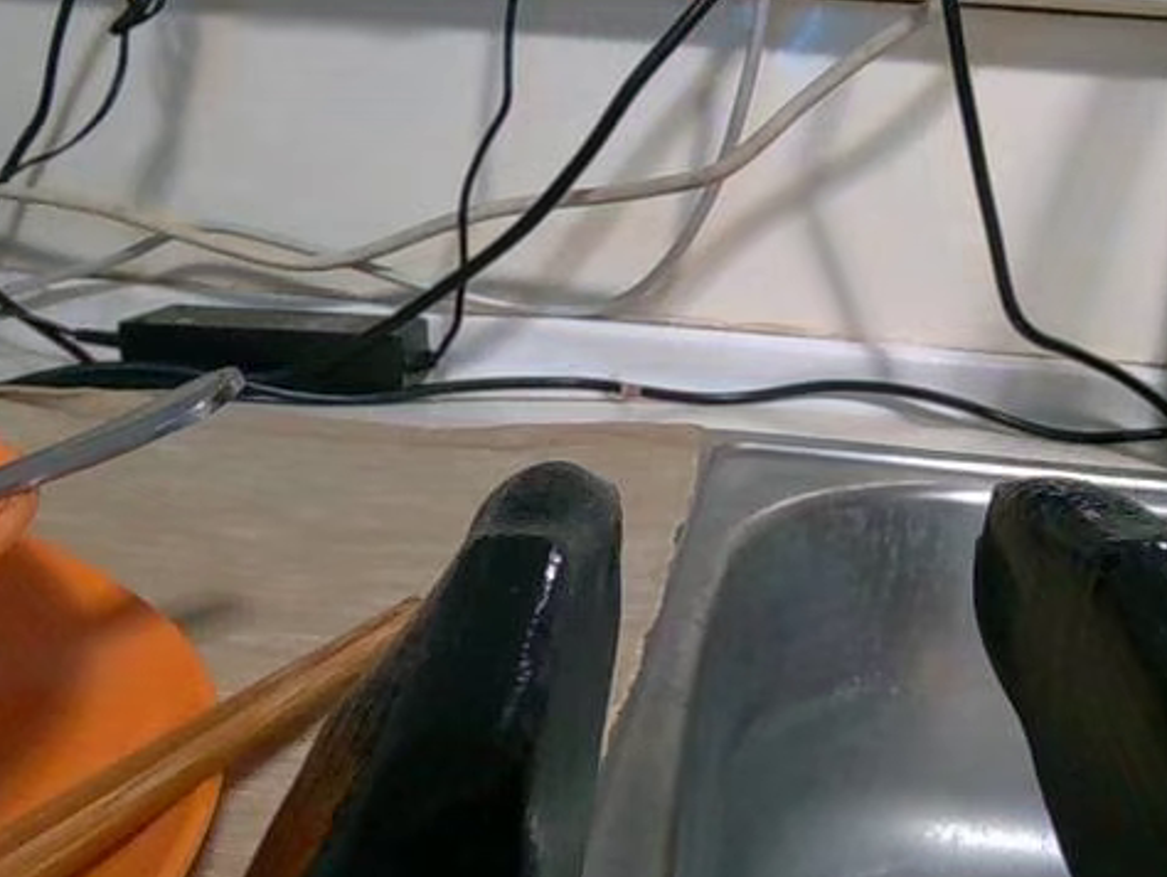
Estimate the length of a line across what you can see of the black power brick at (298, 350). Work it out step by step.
Physical size ≈ 14.3 cm
Endpoints: (118, 339), (425, 358)
Size in the image = √((425 − 118)² + (358 − 339)²) = 308 px
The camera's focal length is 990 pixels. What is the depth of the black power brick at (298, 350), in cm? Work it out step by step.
Distance from the camera = focal length × physical size / size in the image = 990 × 14.3 / 308 = 46.0 cm
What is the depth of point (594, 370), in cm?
50.7
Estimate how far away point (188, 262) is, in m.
0.510
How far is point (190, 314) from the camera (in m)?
0.481
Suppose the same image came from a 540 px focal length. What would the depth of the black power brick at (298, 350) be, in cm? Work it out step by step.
Distance from the camera = focal length × physical size / size in the image = 540 × 14.3 / 308 = 25.1 cm
